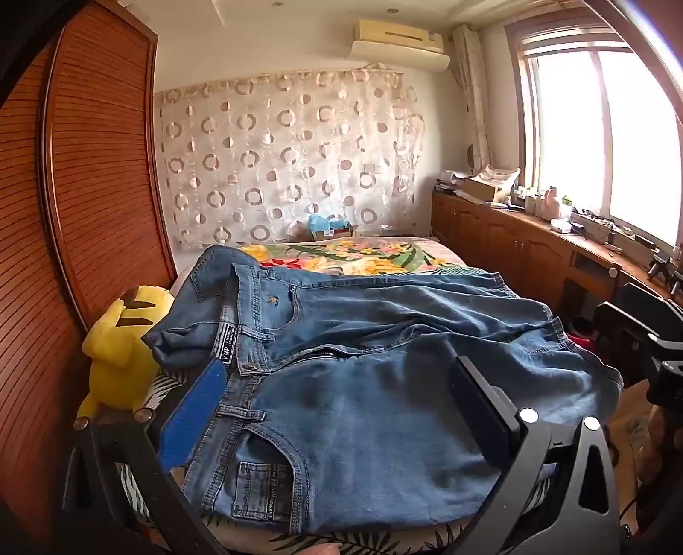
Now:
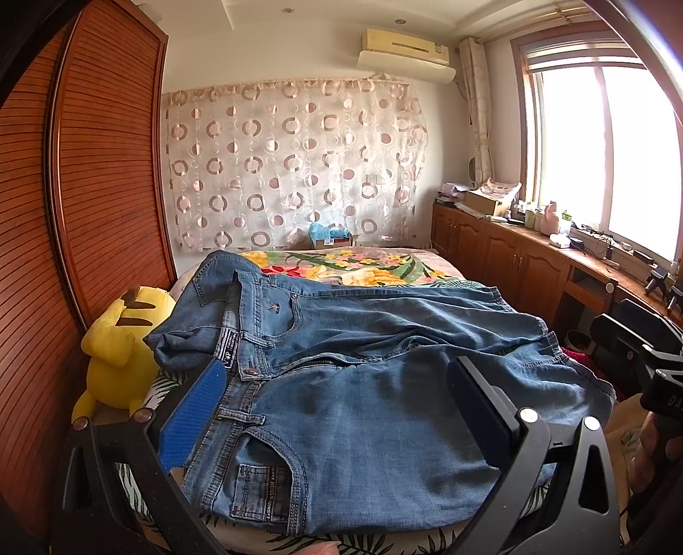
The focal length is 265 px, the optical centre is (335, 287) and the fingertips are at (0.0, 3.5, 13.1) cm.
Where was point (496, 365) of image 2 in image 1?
[502, 352]
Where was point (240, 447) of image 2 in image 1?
[240, 445]
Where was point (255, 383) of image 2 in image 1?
[254, 378]
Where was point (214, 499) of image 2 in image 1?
[215, 499]
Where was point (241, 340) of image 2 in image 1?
[239, 334]
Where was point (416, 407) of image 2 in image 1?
[419, 398]
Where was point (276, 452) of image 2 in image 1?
[277, 449]
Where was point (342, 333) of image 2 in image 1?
[343, 324]
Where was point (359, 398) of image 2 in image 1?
[361, 391]
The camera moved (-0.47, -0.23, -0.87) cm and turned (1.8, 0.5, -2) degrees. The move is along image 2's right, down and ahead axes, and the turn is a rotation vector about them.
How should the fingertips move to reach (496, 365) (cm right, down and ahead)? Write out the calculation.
Same point in image 1: (502, 352)
Lens distortion: too large to triangulate
Depth by eye ≈ 27.6 cm
Right of the camera ≈ 20.1 cm
Down from the camera ≈ 9.7 cm
From the fingertips = (right, down, depth) − fingertips = (20.1, 9.7, 27.6) − (0.0, 3.5, 13.1) = (20.1, 6.2, 14.5) cm
Between the fingers? no
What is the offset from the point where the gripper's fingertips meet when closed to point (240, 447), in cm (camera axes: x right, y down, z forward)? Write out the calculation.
Same point in image 1: (240, 445)
Lens distortion: large, but it has little effect on this depth
Without the rotation = (240, 445) rotated by (-1.8, -0.5, 2) degrees = (230, 453)
Parallax in x = 230 − 240 = -10 px
Pixels from centre = 230 − 335 = -105 px
Depth = (focal length × move right − pixels from centre × move ahead) / parallax = (265 × (-0.47) − (-105) × (-0.87)) / (-10) = (-124.55 − 91.35) / (-10) = -215.9 / (-10) = 21.6 cm
Right of the camera ≈ -9.5 cm
Down from the camera ≈ 15.9 cm
From the fingertips = (right, down, depth) − fingertips = (-9.5, 15.9, 21.6) − (0.0, 3.5, 13.1) = (-9.5, 12.4, 8.5) cm
Between the fingers? no
